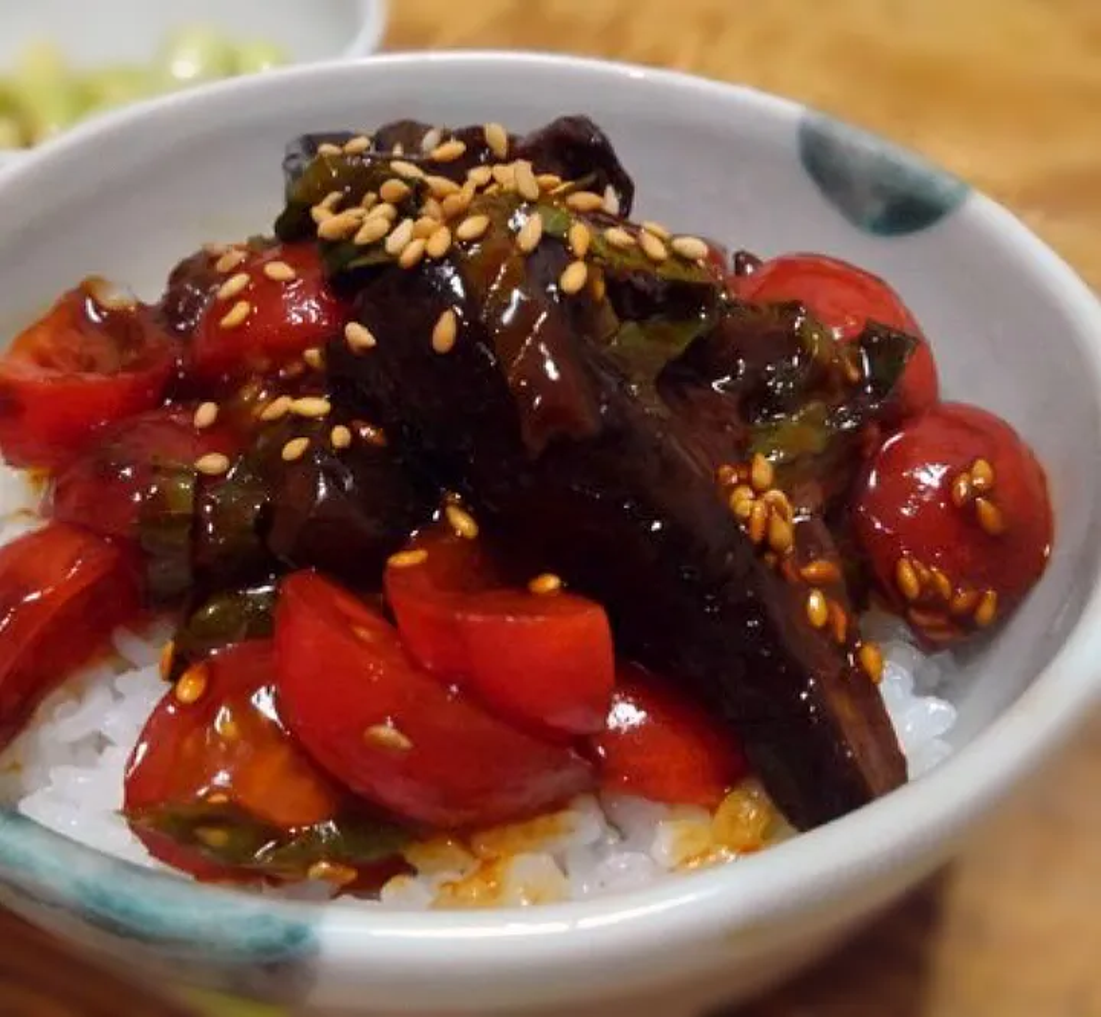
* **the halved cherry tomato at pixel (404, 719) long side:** 0.028 m
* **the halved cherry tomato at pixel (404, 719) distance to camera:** 0.206 m
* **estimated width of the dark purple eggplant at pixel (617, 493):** 0.028 m
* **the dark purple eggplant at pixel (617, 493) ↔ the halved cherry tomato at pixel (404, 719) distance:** 0.027 m
